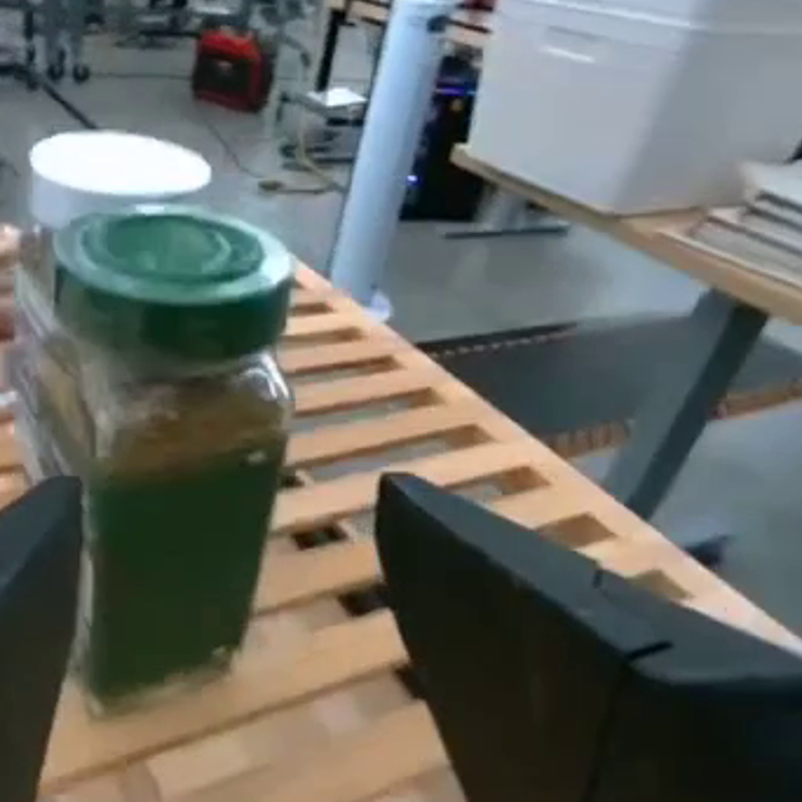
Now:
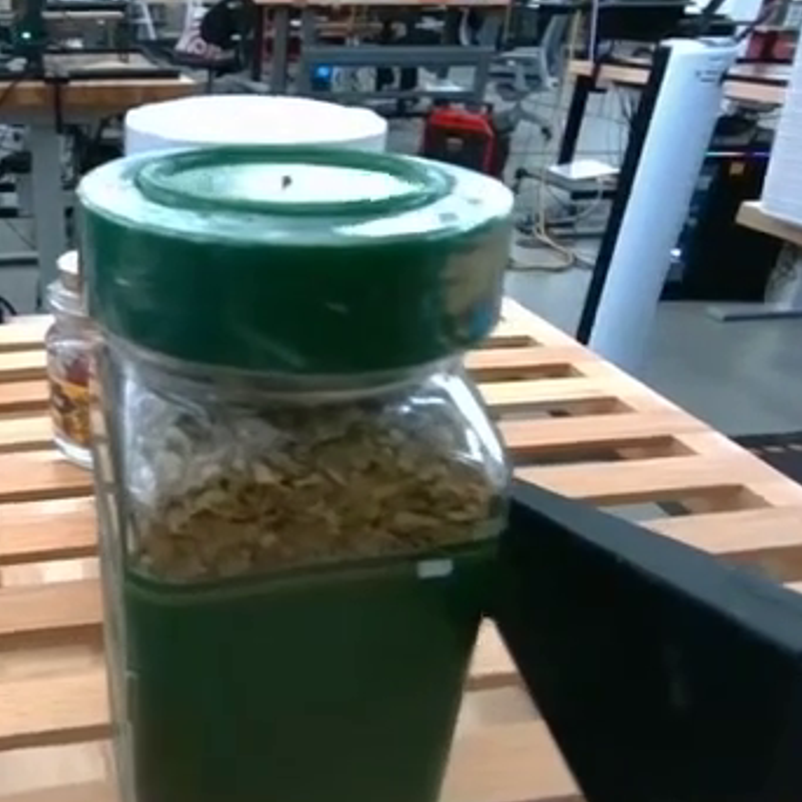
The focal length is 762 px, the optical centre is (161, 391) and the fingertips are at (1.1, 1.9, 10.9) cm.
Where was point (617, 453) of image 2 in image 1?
[354, 370]
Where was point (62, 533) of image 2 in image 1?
out of view
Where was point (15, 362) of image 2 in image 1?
out of view
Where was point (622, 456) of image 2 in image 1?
[357, 372]
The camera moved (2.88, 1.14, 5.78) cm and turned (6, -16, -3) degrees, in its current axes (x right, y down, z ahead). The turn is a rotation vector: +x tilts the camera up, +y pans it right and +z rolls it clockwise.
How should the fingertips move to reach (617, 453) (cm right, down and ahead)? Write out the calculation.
Match in image 1: (354, 370)
Lens distortion: small
Without the rotation = (354, 370) rotated by (-6, 16, 3) degrees = (605, 470)
Parallax in y = 470 - 453 = 17 px
Pixels from centre = 470 - 391 = 79 px
Depth = (focal length × move down - pixels from centre × move ahead) / parallax = (762 × 1.14 - 79 × 5.78) / 17 = (868.68 - 456.62) / 17 = 412.06 / 17 = 24.2 cm
Right of the camera = (x - centre x) × depth / focal length = (617 - 161) × 24.2 / 762 = 14.5 cm
Down from the camera = (y - centre y) × depth / focal length = (453 - 391) × 24.2 / 762 = 2.0 cm
From the fingertips = (right, down, depth) - fingertips = (14.5, 2.0, 24.2) - (1.1, 1.9, 10.9) = (13.4, 0.1, 13.3) cm
If I closed now, would that point be between the fingertips? no
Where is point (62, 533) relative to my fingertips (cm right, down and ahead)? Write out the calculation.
Match in image 1: out of view, so can't triangulate
Estimated depth ≈ 19.5 cm
Right of the camera = (x - centre x) × depth / focal length = (62 - 161) × 19.5 / 762 = -2.5 cm
Down from the camera = (y - centre y) × depth / focal length = (533 - 391) × 19.5 / 762 = 3.6 cm
From the fingertips = (right, down, depth) - fingertips = (-2.5, 3.6, 19.5) - (1.1, 1.9, 10.9) = (-3.6, 1.7, 8.6) cm
If I closed now, would that point be between the fingertips? no
